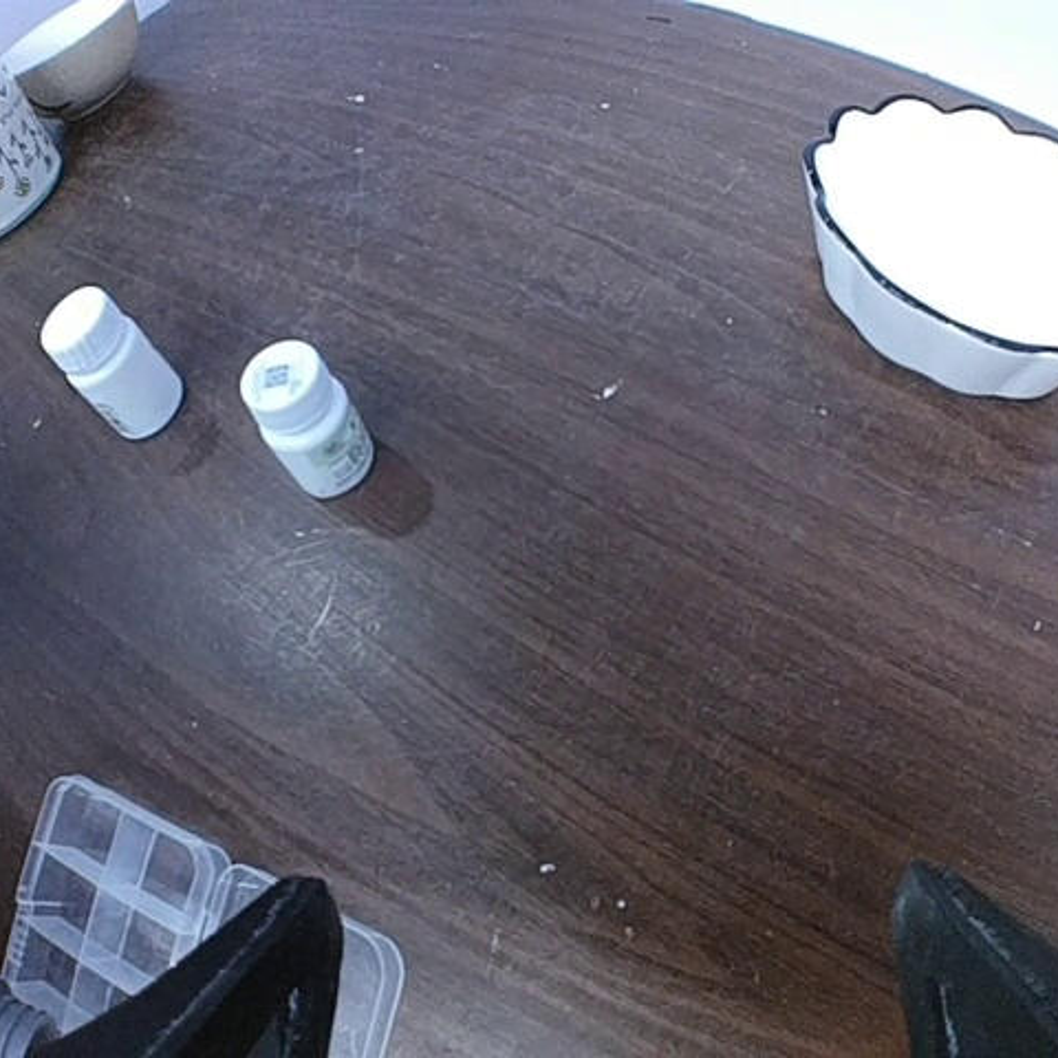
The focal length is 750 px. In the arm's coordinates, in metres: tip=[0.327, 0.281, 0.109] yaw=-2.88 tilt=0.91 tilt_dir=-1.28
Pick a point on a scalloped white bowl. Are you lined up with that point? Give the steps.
Scalloped white bowl: at (986, 265)
Where the gripper would land, going straight down: (632, 911)
Gap right in the image ≈ 0.148 m
Gap up in the image ≈ 0.218 m
Image right, in the arm's axes = (cos(yaw), sin(yaw)) = (cos(-2.88), sin(-2.88)) = (-0.966, -0.259)
Image up, in the arm's axes = (-sin(yaw), cos(yaw)) = (0.259, -0.966)
Move = gap right · image right + gap up · image up = 0.148 · (-0.966, -0.259) + 0.218 · (0.259, -0.966) = (-0.087, -0.249) m
New position = tip + move = (0.327, 0.281) + (-0.087, -0.249) = (0.240, 0.032) m
Distance to move = √((-0.087)² + (-0.249)²) = 0.264 m
Lined up (within 0.02 m)? 0.264 ≥ 0.02, so no
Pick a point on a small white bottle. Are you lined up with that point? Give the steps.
Small white bottle: at (111, 362)
Where the gripper would land, going straight down: (632, 911)
Gap right in the image ≈ -0.176 m
Gap up in the image ≈ 0.161 m
Image right, in the arm's axes = (cos(yaw), sin(yaw)) = (cos(-2.88), sin(-2.88)) = (-0.966, -0.259)
Image up, in the arm's axes = (-sin(yaw), cos(yaw)) = (0.259, -0.966)
Move = gap right · image right + gap up · image up = -0.176 · (-0.966, -0.259) + 0.161 · (0.259, -0.966) = (0.212, -0.110) m
New position = tip + move = (0.327, 0.281) + (0.212, -0.110) = (0.539, 0.171) m
Distance to move = √(0.212² + (-0.110)²) = 0.239 m
Lined up (within 0.02 m)? 0.239 ≥ 0.02, so no
